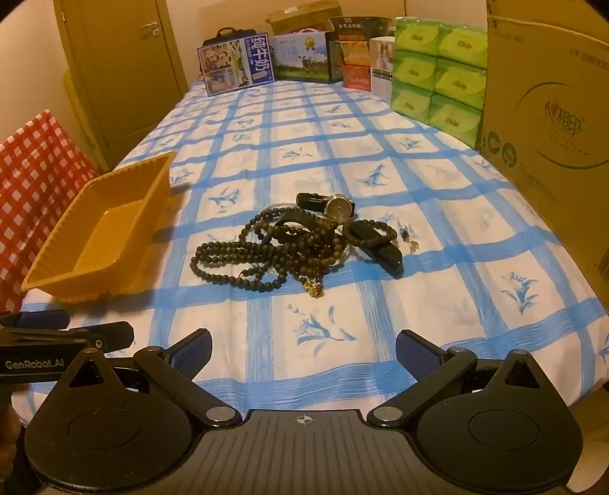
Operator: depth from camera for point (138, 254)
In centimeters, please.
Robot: approximately 31.4 centimeters
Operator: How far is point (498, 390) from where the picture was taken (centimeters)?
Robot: approximately 5.6 centimeters
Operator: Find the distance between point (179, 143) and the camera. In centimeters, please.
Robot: approximately 61.8 centimeters
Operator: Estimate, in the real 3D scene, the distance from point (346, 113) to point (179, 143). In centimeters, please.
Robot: approximately 41.7 centimeters
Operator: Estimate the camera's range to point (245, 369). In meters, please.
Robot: approximately 0.225 meters
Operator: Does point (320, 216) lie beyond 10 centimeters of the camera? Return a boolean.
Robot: true
